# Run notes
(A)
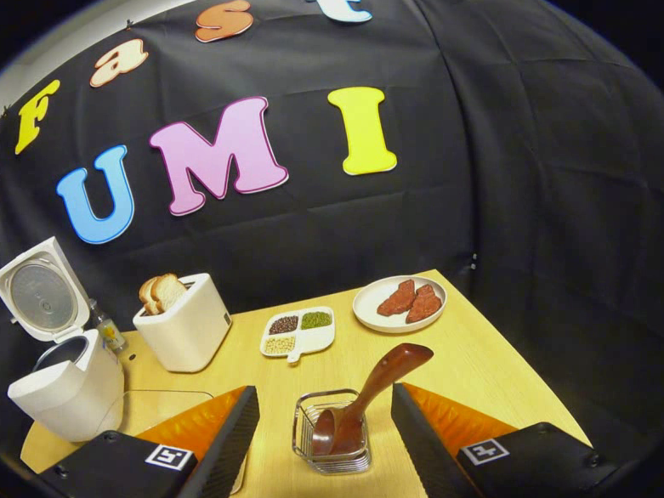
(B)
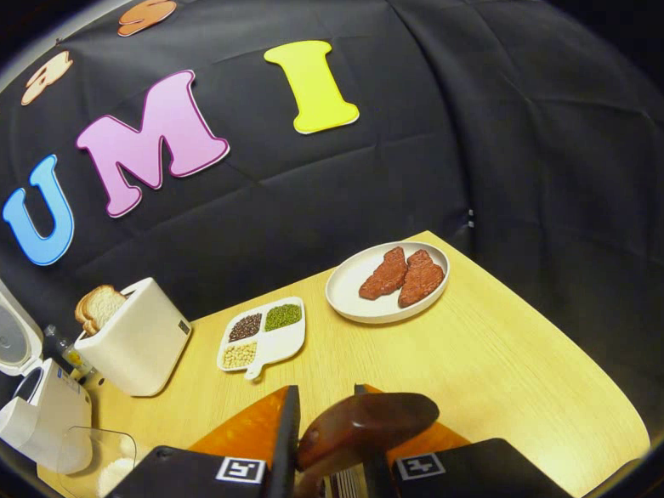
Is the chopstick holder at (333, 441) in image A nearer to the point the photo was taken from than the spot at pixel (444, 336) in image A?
yes
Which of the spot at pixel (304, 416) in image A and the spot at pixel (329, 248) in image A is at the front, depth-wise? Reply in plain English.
Of the two, the spot at pixel (304, 416) in image A and the spot at pixel (329, 248) in image A, the one nearest the camera is the spot at pixel (304, 416) in image A.
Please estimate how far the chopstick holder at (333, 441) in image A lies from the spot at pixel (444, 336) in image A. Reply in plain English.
Taking depth into account, the chopstick holder at (333, 441) in image A and the spot at pixel (444, 336) in image A are 301 millimeters apart.
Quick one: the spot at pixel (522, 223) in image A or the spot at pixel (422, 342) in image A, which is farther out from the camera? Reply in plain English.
Out of the spot at pixel (422, 342) in image A and the spot at pixel (522, 223) in image A, the one further from the camera is the spot at pixel (522, 223) in image A.
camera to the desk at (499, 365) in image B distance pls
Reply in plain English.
Seen from the camera, the desk at (499, 365) in image B lies at a depth of 215 millimeters.
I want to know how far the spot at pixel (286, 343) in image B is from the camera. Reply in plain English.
From the look of it, the spot at pixel (286, 343) in image B is 366 millimeters from the camera.
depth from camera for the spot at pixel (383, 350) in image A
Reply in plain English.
The photo places the spot at pixel (383, 350) in image A at a depth of 444 millimeters.
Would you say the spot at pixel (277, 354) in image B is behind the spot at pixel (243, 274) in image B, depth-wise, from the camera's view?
no
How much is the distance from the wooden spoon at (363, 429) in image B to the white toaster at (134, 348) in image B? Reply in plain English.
distance from the wooden spoon at (363, 429) in image B to the white toaster at (134, 348) in image B is roughly 449 millimeters
